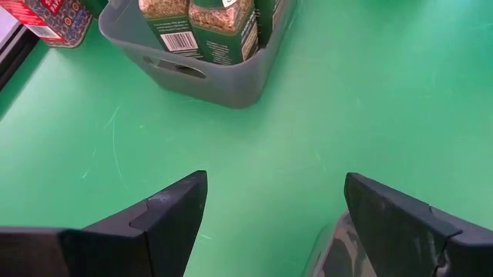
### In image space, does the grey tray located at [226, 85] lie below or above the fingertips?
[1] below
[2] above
2

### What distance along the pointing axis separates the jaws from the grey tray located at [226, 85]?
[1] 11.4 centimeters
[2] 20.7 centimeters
1

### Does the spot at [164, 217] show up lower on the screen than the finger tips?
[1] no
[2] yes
2

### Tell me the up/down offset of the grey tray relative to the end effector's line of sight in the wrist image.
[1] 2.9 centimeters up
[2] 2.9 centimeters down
1

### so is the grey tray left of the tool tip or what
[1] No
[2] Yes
2

